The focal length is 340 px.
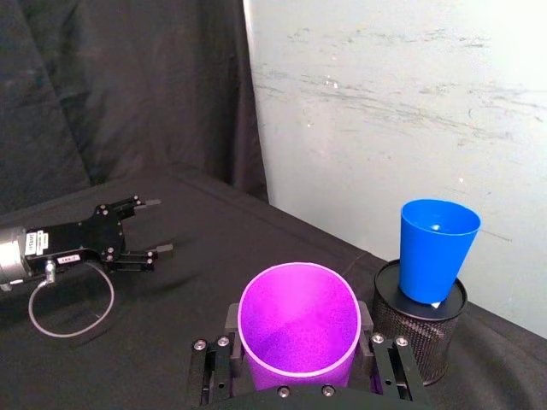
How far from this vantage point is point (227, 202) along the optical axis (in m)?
0.69

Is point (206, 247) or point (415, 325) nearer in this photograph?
point (415, 325)

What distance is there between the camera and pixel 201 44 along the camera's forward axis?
825 millimetres

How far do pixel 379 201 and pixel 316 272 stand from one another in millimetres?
695

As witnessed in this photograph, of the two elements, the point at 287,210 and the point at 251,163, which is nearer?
the point at 251,163

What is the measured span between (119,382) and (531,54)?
27.68 inches

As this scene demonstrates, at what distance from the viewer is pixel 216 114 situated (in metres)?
0.92

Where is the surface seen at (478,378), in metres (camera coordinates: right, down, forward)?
(0.209, 0.177, 0.340)

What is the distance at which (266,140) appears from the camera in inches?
41.85

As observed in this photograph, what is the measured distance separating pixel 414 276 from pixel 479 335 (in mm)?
165

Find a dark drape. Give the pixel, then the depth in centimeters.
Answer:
(129,85), 76.7 centimeters

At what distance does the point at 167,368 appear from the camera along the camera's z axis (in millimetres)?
365

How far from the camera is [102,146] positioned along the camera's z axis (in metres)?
0.78

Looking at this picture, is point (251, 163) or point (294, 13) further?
point (251, 163)

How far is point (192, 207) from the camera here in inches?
26.64

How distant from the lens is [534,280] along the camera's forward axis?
61.3cm

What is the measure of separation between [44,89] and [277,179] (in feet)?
2.14

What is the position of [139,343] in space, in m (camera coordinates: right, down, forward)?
(-0.157, 0.163, 0.394)
